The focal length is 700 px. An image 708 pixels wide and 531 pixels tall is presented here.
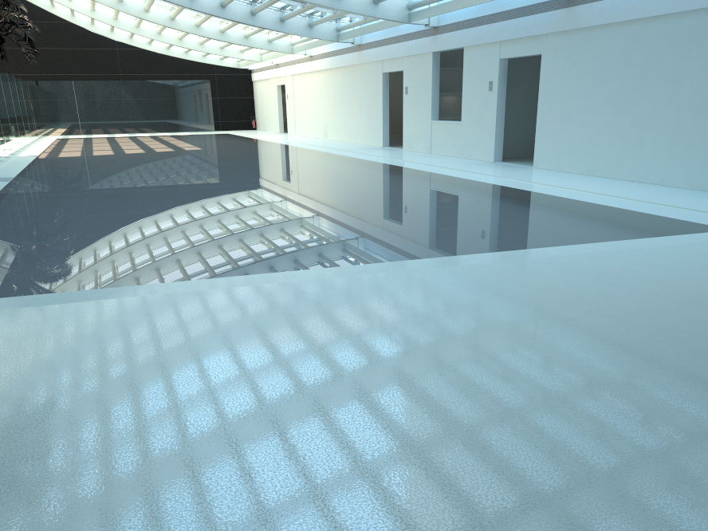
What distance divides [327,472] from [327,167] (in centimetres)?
1519

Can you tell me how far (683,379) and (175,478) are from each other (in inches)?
105

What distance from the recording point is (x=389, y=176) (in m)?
15.2

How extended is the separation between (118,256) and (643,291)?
16.8 feet

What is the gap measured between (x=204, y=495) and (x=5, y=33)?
126ft

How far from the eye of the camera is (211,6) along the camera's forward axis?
23994 millimetres

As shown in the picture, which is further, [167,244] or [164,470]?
[167,244]

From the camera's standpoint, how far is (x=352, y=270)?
6.48 metres

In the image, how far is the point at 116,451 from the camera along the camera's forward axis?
2945mm

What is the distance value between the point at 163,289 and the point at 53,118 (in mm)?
36774

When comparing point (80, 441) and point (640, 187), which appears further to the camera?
point (640, 187)

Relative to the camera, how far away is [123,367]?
157 inches

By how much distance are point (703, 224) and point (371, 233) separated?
4.06 meters

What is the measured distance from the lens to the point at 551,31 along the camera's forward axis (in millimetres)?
15237

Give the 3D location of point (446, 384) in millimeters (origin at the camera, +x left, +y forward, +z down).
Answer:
(-491, 3623, 621)

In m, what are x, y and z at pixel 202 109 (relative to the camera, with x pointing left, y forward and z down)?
(8.38, 41.36, -8.43)

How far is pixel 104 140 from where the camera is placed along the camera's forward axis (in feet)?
112

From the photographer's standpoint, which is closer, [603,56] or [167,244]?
[167,244]

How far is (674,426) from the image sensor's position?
10.1 ft

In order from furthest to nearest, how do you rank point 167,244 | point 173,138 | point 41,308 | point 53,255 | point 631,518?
1. point 173,138
2. point 167,244
3. point 53,255
4. point 41,308
5. point 631,518

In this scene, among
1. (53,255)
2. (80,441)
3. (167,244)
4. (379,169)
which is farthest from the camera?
(379,169)

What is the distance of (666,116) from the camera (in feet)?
40.2

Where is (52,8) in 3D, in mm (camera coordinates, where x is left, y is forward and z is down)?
(15257, 38884, -12694)
